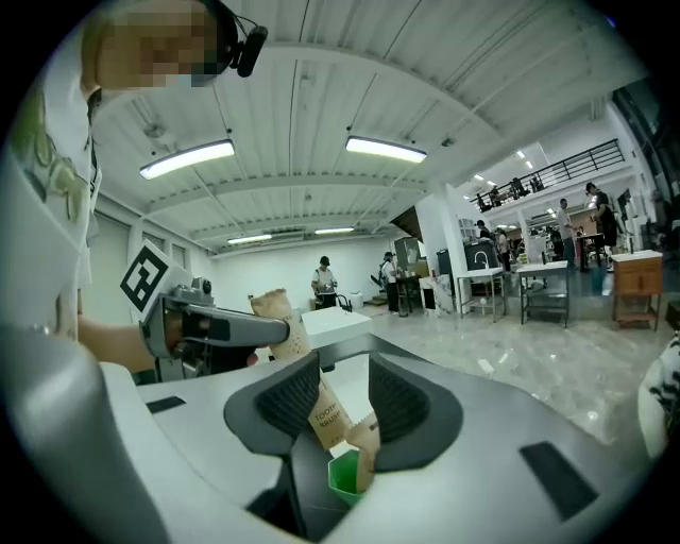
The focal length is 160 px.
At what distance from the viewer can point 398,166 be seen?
2.66 metres

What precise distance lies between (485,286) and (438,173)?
8.421 ft

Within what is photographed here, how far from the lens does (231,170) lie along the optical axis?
1.96m

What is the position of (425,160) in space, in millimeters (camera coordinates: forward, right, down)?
(2514, 1592, -2187)

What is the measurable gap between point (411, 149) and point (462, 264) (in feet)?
7.72

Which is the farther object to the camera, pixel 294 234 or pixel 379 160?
pixel 294 234

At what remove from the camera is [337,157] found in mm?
2281

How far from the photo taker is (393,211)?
177.99 inches

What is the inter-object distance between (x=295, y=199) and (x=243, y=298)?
3.43m

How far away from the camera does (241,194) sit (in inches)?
103.96

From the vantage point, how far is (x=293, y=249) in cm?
495.9

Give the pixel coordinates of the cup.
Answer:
(343, 476)

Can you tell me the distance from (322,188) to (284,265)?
2.73 metres

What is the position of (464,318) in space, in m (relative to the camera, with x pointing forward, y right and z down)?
(2.573, 2.317, 0.825)

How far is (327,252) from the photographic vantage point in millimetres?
5137

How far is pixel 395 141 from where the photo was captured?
2.02 metres

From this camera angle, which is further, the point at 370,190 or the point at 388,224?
the point at 388,224

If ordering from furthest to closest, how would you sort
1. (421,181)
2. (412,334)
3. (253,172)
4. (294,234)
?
(294,234) → (421,181) → (412,334) → (253,172)
